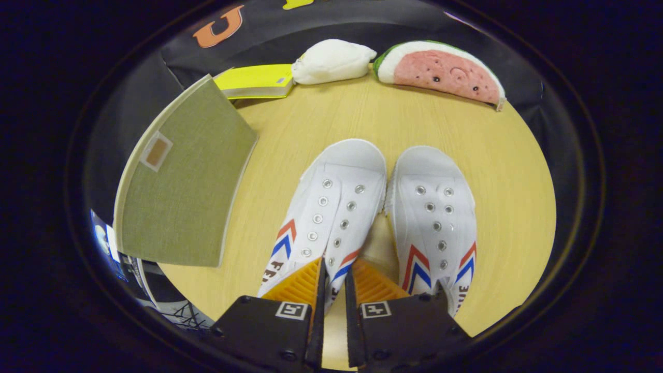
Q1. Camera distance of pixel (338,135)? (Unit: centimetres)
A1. Approximately 22.7 centimetres.

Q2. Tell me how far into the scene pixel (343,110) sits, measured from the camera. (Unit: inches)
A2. Approximately 9.9 inches.

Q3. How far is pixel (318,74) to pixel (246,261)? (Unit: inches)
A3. Approximately 15.1 inches.

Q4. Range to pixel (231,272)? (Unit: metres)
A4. Approximately 0.161 metres.

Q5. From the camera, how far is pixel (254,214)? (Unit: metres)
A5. Approximately 0.188 metres.

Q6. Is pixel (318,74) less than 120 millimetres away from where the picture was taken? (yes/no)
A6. No.

